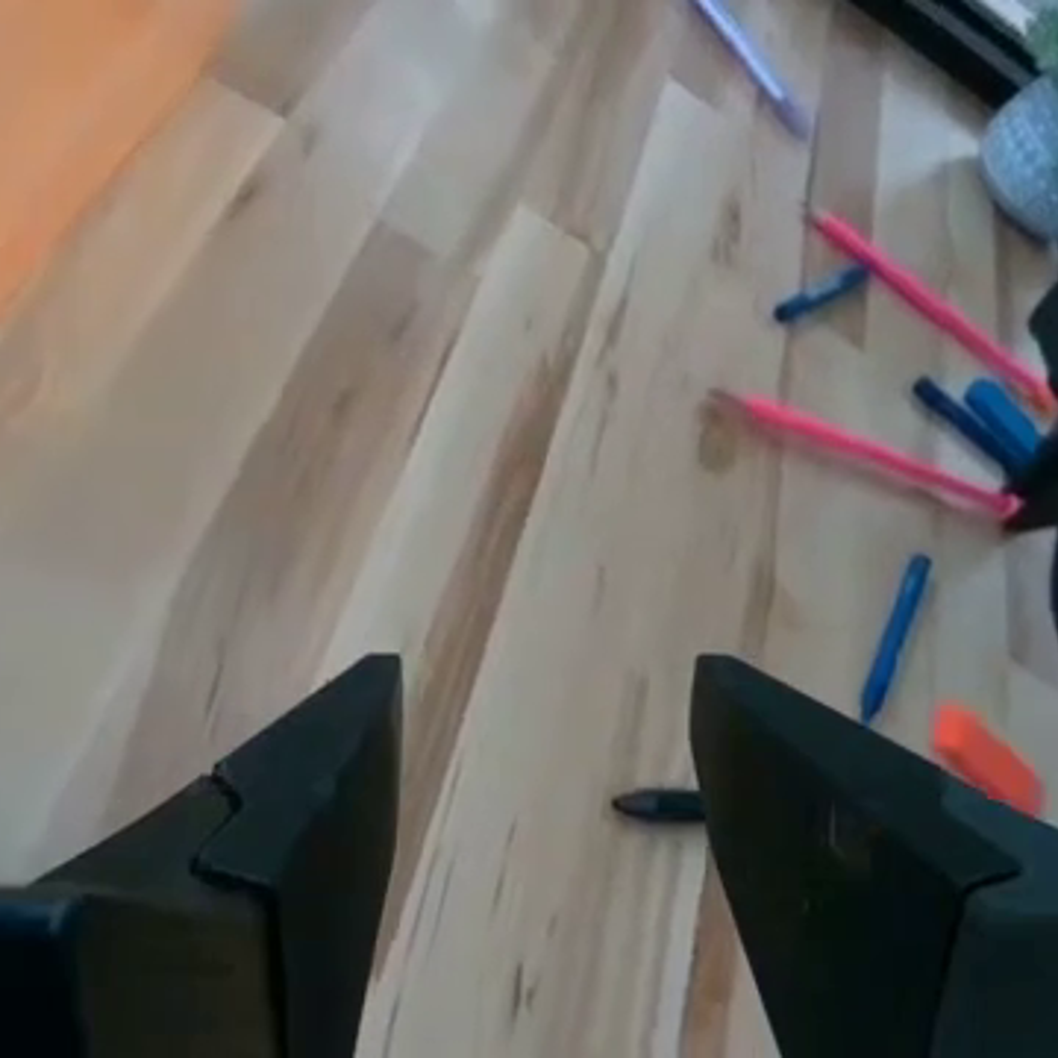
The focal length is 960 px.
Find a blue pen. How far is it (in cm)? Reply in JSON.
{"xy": [897, 630], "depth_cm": 36.5}
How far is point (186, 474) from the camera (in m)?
0.268
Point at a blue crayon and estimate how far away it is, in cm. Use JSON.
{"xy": [930, 395], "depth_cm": 44.5}
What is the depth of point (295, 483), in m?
0.282
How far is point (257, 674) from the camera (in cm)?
25.3
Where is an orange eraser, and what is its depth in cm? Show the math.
Position in the image: (971, 747)
Opposite edges: (935, 715), (1038, 811)
Apparent size = √((1038 - 935)² + (811 - 715)²) = 141 px
True size ≈ 5.5 cm
Depth = focal length · true size / apparent size = 960 · 5.5 / 141 = 37.4 cm
